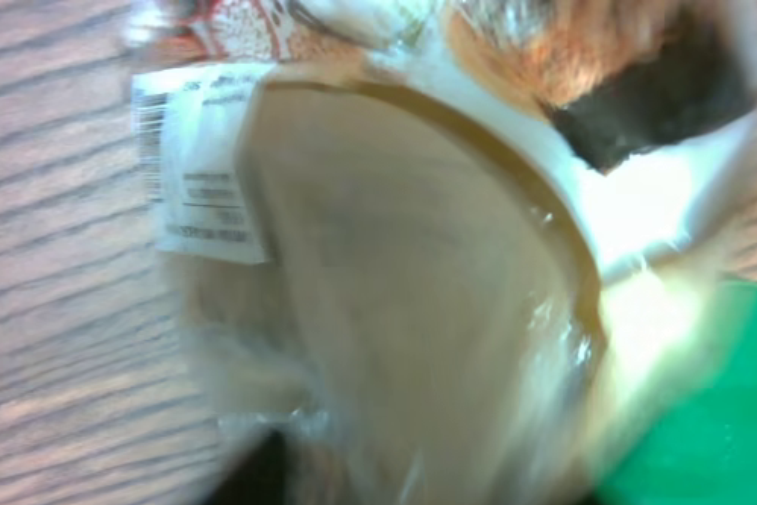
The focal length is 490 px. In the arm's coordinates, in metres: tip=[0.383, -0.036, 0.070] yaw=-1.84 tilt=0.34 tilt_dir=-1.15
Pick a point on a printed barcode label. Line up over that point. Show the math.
Printed barcode label: at (190, 99)
Spot straight below the gripper: (362, 334)
Offset right in the picture ≈ -0.047 m
Offset up in the picture ≈ 0.072 m
Picture right, in the arm's axes = (cos(yaw), sin(yaw)) = (cos(-1.84), sin(-1.84)) = (-0.266, -0.964)
Picture up, in the arm's axes = (-sin(yaw), cos(yaw)) = (0.964, -0.266)
Move = offset right × picture right + offset up × picture up = -0.047 × (-0.266, -0.964) + 0.072 × (0.964, -0.266) = (0.082, 0.026) m
Goal = tip + move = (0.383, -0.036) + (0.082, 0.026) = (0.465, -0.010) m
Length of the move = √(0.082² + 0.026²) = 0.086 m
Already lined up (within 0.02 m)? 0.086 ≥ 0.02, so no
